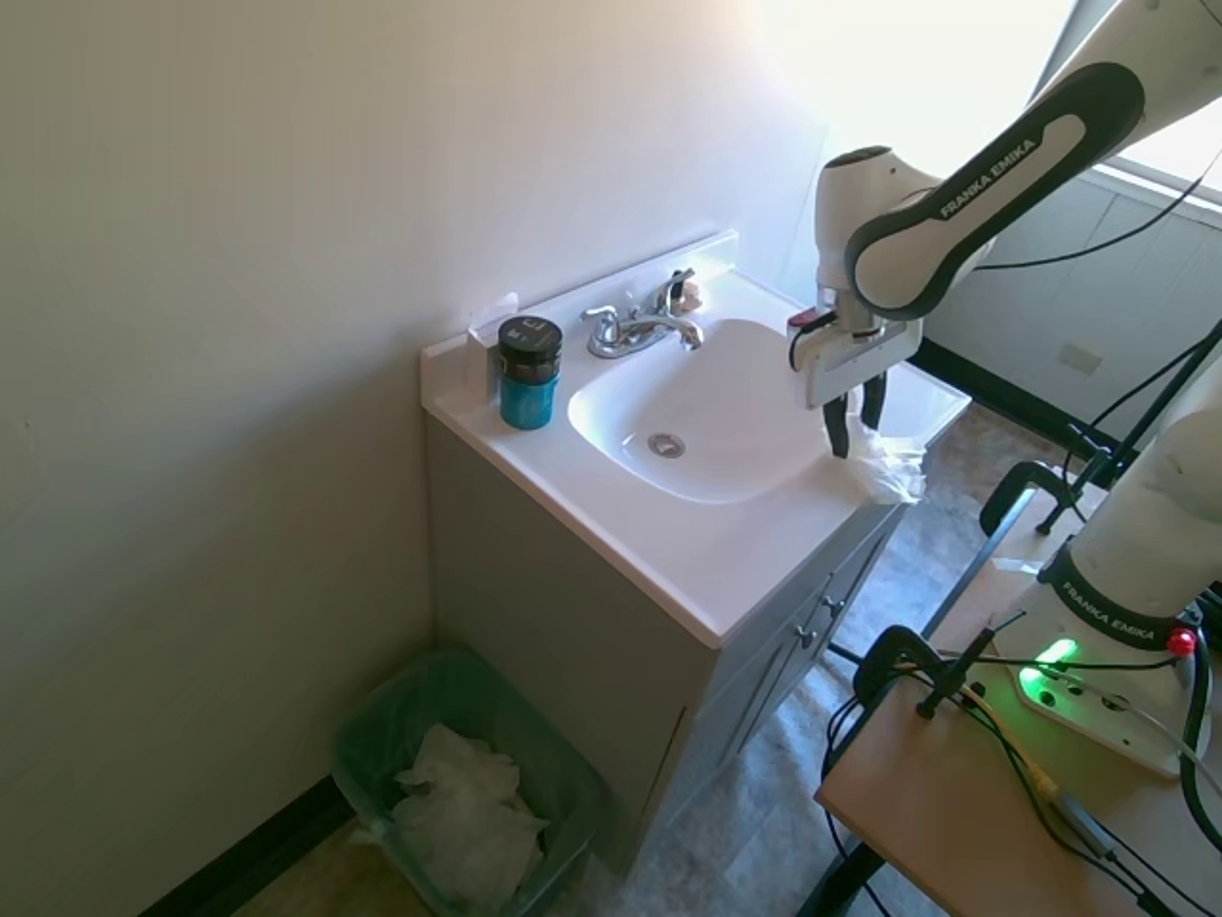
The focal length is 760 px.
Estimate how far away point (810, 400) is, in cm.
82.9
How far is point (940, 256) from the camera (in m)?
0.639
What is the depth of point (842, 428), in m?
0.892
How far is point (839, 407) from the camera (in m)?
0.873
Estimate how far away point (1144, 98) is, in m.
0.535
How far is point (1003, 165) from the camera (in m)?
0.586
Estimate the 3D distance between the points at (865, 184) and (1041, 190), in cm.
18.6
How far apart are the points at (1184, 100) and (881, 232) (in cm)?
21.8
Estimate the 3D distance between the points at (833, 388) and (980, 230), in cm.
25.9
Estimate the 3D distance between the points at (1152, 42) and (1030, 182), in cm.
10.9
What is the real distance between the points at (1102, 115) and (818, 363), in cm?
33.4
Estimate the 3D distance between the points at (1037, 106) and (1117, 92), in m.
0.050
